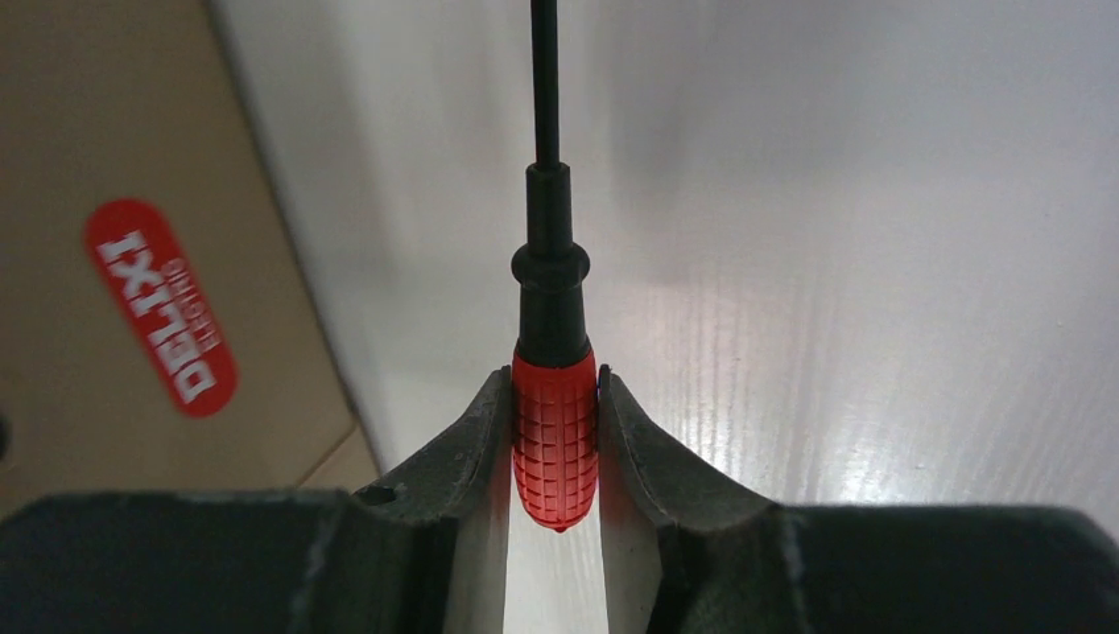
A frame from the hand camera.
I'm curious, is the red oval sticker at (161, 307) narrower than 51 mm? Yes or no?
yes
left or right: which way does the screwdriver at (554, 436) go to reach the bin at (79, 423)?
left
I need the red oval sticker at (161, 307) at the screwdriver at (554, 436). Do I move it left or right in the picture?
right
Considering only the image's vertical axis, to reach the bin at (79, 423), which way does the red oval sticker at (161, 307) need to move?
down
